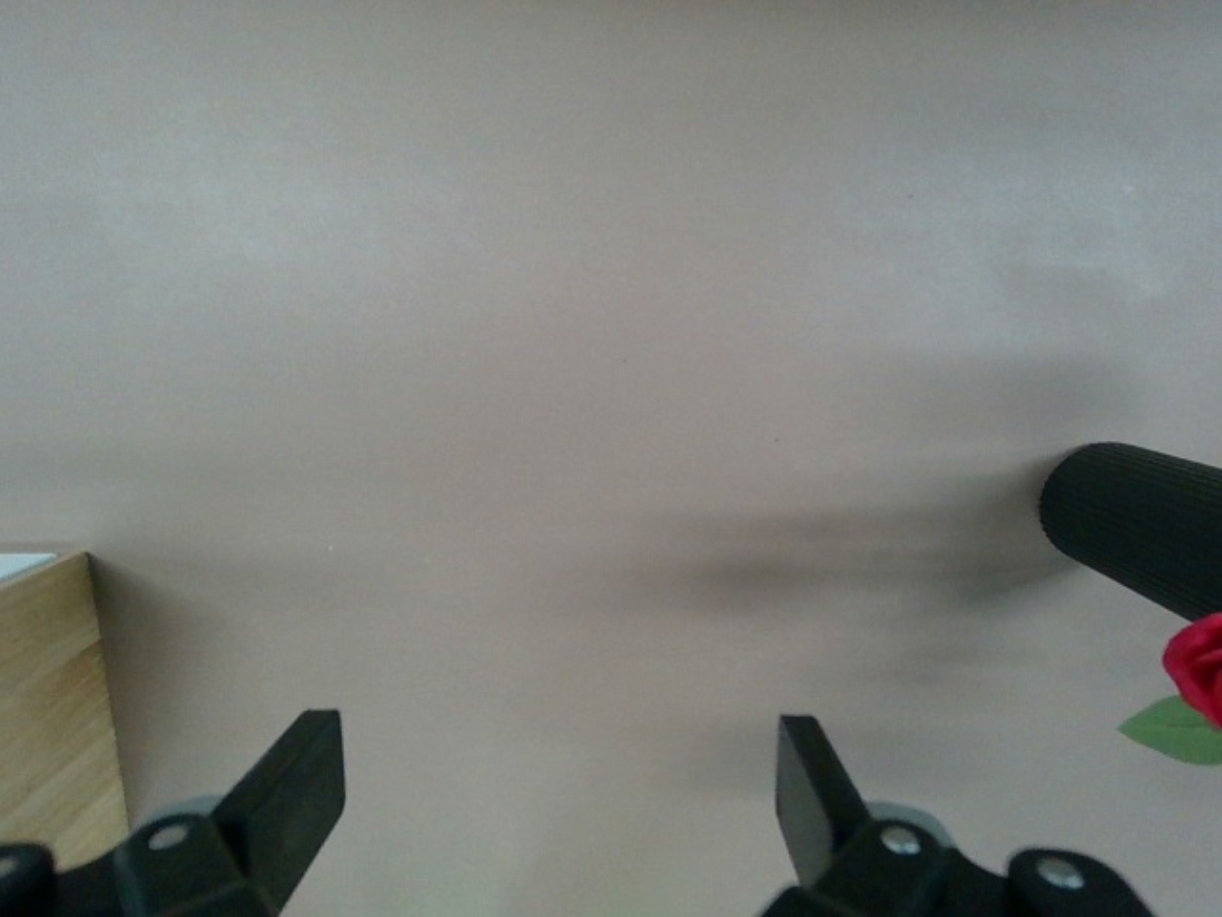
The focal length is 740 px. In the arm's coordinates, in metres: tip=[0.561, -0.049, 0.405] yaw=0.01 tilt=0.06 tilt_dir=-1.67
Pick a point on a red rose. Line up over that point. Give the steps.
Red rose: at (1180, 663)
Where the gripper would land: (599, 449)
Error right in the picture ≈ 0.205 m
Error up in the picture ≈ -0.026 m
Picture right, in the arm's axes = (cos(yaw), sin(yaw)) = (cos(0.01), sin(0.01)) = (1.000, 0.010)
Picture up, in the arm's axes = (-sin(yaw), cos(yaw)) = (-0.010, 1.000)
Move = error right × picture right + error up × picture up = 0.205 × (1.000, 0.010) + (-0.026) × (-0.010, 1.000) = (0.205, -0.024) m
New position = tip + move = (0.561, -0.049) + (0.205, -0.024) = (0.766, -0.073) m
Length of the move = √(0.205² + (-0.024)²) = 0.206 m
Lined up before the move (within 0.02 m)? 0.206 ≥ 0.02, so no
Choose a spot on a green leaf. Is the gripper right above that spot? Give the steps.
Green leaf: at (1169, 726)
Where the gripper would land: (599, 449)
Error right in the picture ≈ 0.318 m
Error up in the picture ≈ -0.131 m
Picture right, in the arm's axes = (cos(yaw), sin(yaw)) = (cos(0.01), sin(0.01)) = (1.000, 0.010)
Picture up, in the arm's axes = (-sin(yaw), cos(yaw)) = (-0.010, 1.000)
Move = error right × picture right + error up × picture up = 0.318 × (1.000, 0.010) + (-0.131) × (-0.010, 1.000) = (0.319, -0.128) m
New position = tip + move = (0.561, -0.049) + (0.319, -0.128) = (0.880, -0.177) m
Length of the move = √(0.319² + (-0.128)²) = 0.344 m
Lined up (within 0.02 m)? 0.344 ≥ 0.02, so no
